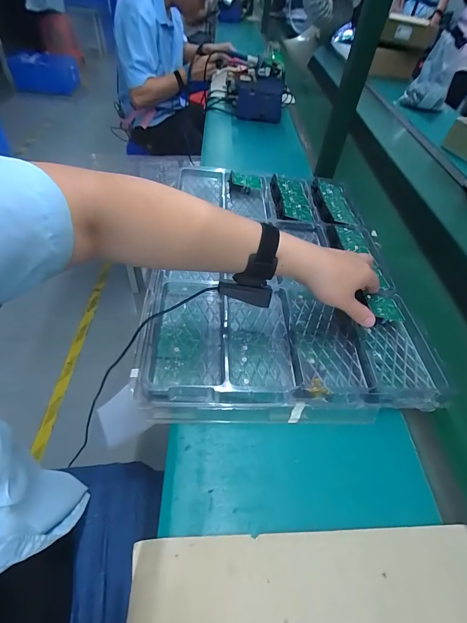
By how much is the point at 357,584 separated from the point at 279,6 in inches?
106.70

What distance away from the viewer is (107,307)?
1.44m

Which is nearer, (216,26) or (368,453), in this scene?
(368,453)

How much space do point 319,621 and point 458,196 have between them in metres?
1.00

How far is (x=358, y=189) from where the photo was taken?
28.82 inches

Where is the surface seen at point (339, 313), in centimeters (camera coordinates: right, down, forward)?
(16.3, 0.4, 47.3)

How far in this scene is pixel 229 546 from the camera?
0.29 m

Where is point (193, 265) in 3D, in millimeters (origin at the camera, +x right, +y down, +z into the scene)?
(-46, -53, 363)

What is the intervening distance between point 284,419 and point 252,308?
0.17m

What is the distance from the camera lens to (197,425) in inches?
14.77

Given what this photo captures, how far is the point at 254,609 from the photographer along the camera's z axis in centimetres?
26.8

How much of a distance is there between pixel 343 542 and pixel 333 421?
0.13 meters

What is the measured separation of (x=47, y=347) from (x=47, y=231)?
4.478ft

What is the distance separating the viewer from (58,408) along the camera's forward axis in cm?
110.9

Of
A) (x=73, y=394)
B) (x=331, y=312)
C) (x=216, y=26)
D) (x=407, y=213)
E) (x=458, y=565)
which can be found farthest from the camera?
(x=216, y=26)

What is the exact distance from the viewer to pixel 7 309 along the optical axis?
53.37 inches

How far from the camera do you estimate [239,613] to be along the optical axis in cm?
26.5

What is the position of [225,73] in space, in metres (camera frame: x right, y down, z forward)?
(-0.028, -0.853, 1.140)

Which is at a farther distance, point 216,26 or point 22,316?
point 216,26

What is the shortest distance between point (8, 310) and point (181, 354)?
131.0 centimetres

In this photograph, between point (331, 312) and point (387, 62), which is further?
point (387, 62)

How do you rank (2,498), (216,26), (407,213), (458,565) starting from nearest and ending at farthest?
(2,498) < (458,565) < (407,213) < (216,26)

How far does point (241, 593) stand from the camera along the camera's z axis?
0.27 m
